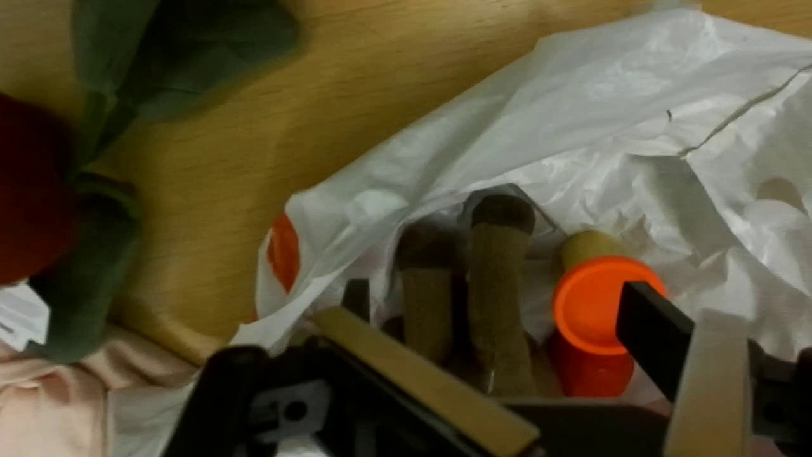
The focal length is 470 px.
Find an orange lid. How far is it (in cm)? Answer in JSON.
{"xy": [590, 284], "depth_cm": 21.9}
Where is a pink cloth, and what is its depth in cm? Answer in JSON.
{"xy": [52, 394], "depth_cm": 22.3}
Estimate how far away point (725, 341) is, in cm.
11.6
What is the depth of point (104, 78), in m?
0.178
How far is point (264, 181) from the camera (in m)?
0.233
